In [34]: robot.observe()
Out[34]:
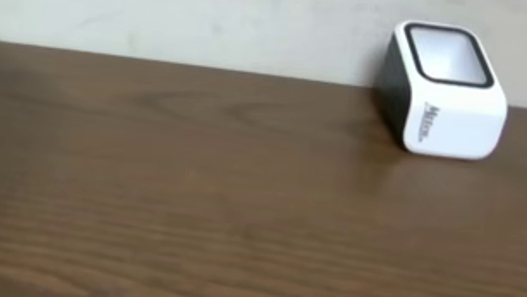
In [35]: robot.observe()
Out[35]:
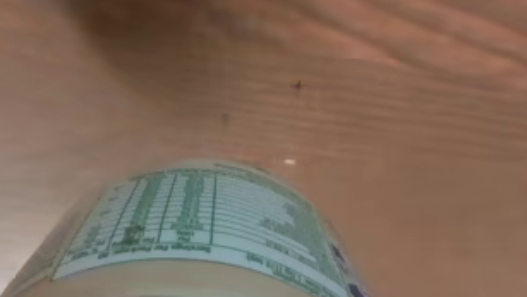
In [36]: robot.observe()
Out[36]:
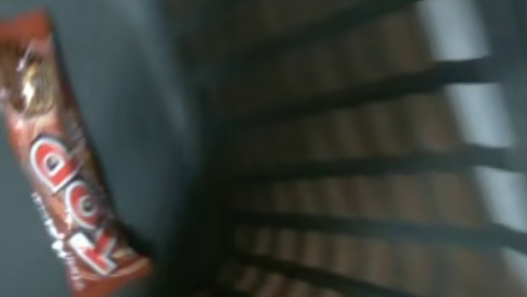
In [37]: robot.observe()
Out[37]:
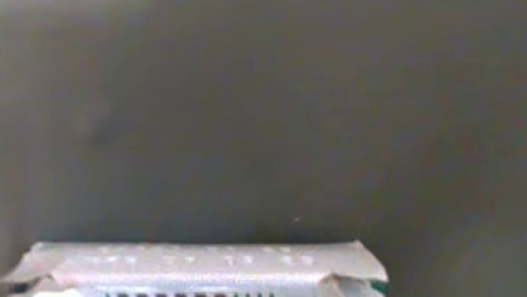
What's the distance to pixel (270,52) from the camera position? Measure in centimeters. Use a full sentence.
Judging by eye, pixel (270,52) is 8.2 centimetres from the camera.
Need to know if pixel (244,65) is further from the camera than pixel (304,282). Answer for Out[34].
Yep
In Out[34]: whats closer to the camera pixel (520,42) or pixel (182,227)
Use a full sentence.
Measured from the camera, the closer of pixel (520,42) and pixel (182,227) is pixel (182,227).
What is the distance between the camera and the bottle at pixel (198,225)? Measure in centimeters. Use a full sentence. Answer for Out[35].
The z-distance from the camera to the bottle at pixel (198,225) is 7.7 centimetres.
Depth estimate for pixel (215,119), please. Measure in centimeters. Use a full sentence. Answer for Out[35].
The distance from the camera to pixel (215,119) is 24.9 centimetres.
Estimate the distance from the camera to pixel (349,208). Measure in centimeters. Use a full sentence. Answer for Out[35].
Measured from the camera, pixel (349,208) is 27.7 centimetres away.
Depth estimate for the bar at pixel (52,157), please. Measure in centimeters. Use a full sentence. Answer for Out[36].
In camera coordinates, the bar at pixel (52,157) has a depth of 31.9 centimetres.
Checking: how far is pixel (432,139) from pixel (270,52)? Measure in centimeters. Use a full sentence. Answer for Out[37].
distance from pixel (432,139) to pixel (270,52) is roughly 2.7 centimetres
